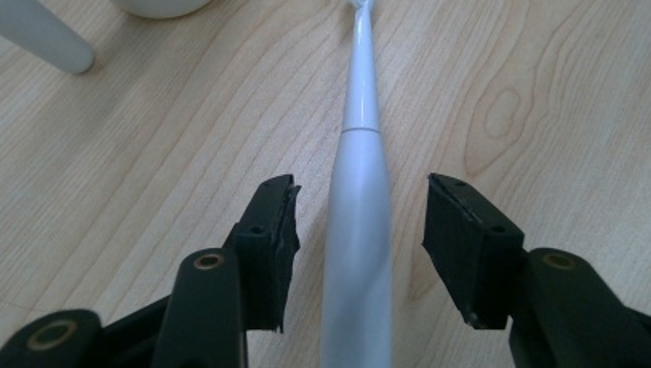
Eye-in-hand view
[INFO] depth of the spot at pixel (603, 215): 139 millimetres
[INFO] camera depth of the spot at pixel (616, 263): 135 millimetres
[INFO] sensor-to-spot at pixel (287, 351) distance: 134 millimetres
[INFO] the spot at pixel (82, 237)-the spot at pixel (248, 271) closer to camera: the spot at pixel (248, 271)
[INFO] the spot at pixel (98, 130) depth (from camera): 154 millimetres
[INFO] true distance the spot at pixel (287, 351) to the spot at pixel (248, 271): 76 millimetres
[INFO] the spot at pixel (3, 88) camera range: 159 millimetres
